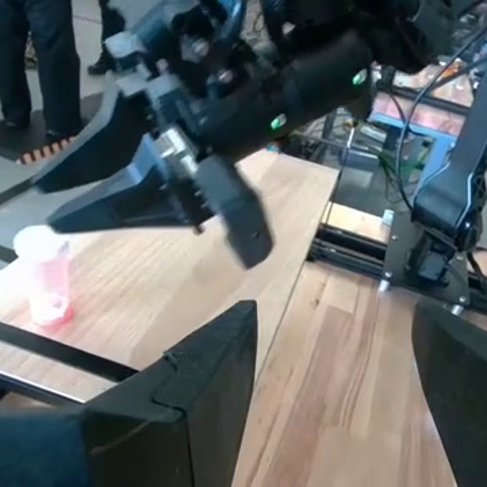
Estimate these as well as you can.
Q: Depth of the pink bottle located at column 39, row 245 from the viewer? (in centimetres) Round it. Tell me briefly.
A: 25 cm.
Q: how much left or right till im lined up with the pink bottle located at column 39, row 245
(in centimetres) Round it. Tell me briefly.
A: Should be 16 cm to the left.
